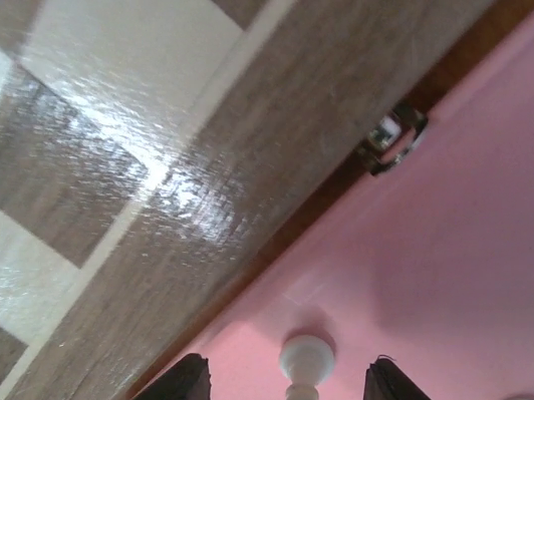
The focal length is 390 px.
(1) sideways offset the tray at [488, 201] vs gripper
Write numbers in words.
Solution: Right: four centimetres
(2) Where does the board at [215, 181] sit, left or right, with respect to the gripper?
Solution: Left
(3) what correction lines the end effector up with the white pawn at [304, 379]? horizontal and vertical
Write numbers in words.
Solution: Right: zero centimetres / down: one centimetre
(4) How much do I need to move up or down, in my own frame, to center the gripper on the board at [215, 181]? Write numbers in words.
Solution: Up: five centimetres
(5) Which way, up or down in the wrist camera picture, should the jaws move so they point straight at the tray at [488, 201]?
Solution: Up
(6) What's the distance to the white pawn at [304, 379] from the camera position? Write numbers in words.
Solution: Eleven centimetres
